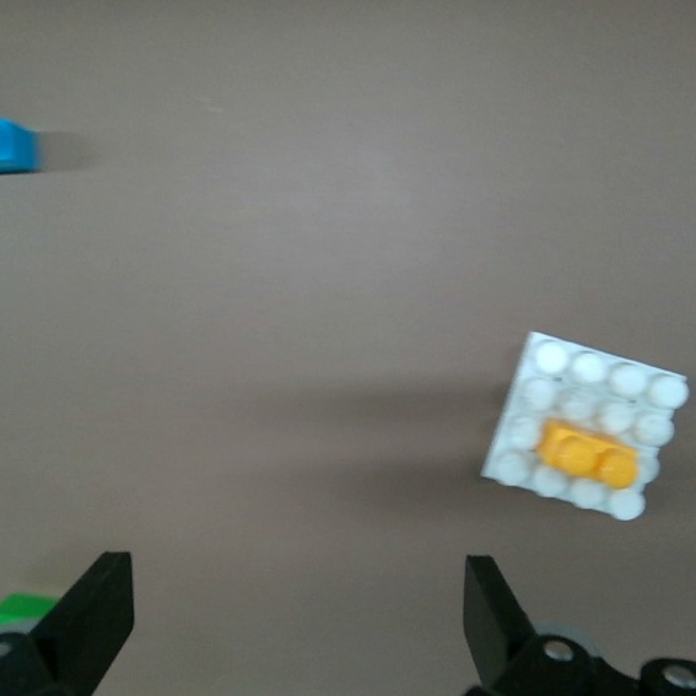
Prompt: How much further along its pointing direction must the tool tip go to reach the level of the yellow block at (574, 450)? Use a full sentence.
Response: Moving straight along its axis, the tool tip reaches the level of the yellow block at (574, 450) after 25 cm.

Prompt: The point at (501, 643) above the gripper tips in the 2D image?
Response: No.

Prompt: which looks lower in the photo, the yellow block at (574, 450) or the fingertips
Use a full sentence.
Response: In the photo, the fingertips appear lower than the yellow block at (574, 450).

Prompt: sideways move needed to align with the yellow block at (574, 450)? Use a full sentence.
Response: The lateral move that lines the hand up with the yellow block at (574, 450) is 19 cm to the right.

